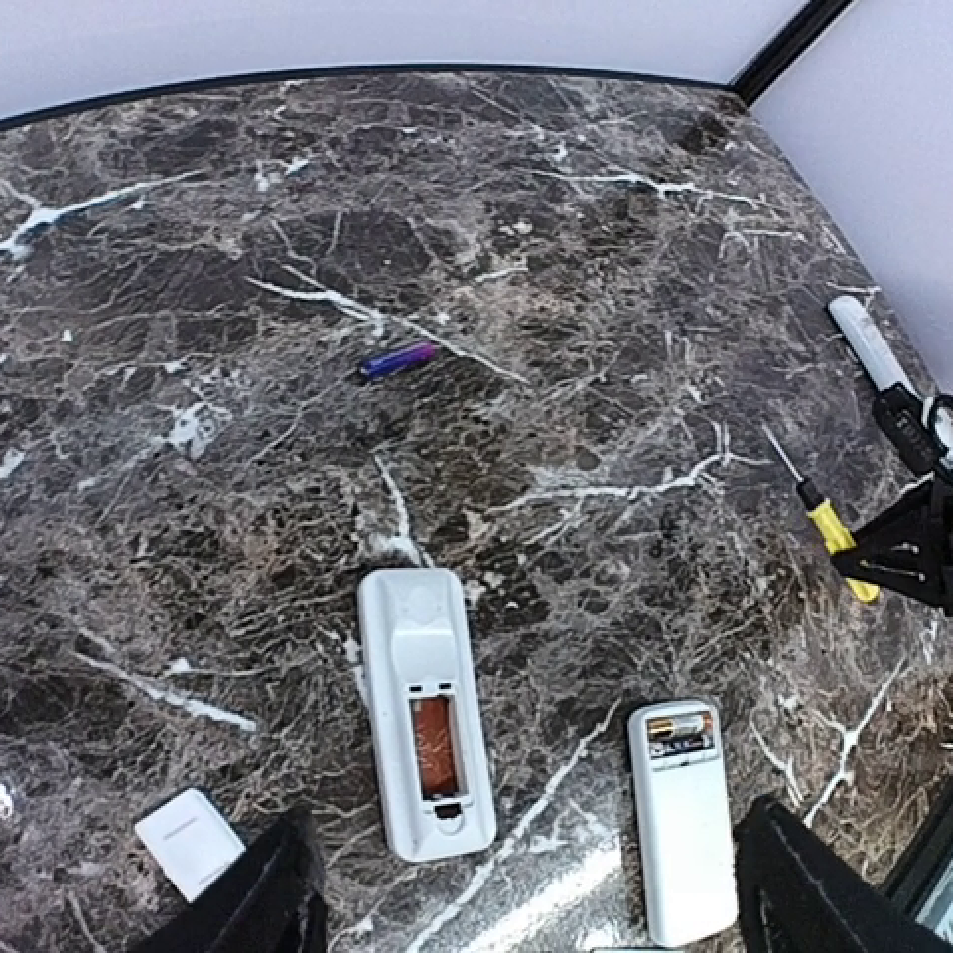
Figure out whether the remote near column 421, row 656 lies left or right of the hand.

left

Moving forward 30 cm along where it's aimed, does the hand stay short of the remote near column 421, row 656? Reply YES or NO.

NO

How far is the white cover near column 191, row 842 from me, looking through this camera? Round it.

23 cm

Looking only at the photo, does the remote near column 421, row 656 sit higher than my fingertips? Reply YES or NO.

YES

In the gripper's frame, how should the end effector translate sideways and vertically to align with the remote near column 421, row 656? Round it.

left by 4 cm; down by 10 cm

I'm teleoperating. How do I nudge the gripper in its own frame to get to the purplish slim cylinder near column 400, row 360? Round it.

left by 7 cm; up by 0 cm; forward by 29 cm

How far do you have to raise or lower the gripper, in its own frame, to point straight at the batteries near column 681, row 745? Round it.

down by 18 cm

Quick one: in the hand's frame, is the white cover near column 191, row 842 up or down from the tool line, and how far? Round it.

down by 14 cm

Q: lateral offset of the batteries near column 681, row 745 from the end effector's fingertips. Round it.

right by 8 cm

